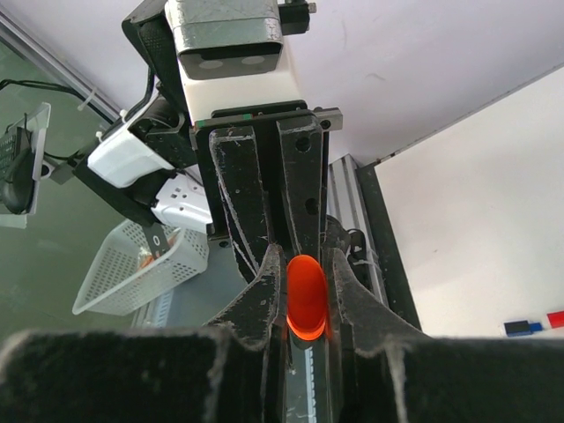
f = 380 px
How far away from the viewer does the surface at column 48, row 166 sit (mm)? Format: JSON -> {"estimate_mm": 488}
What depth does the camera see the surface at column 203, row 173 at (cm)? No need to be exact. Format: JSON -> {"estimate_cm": 19}
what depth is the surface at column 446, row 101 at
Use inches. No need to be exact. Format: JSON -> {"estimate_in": 27}
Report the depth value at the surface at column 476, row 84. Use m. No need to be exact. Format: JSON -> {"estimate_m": 0.65}
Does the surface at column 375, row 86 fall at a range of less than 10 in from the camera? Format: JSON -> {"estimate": false}
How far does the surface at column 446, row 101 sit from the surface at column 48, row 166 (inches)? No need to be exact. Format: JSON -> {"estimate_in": 25}
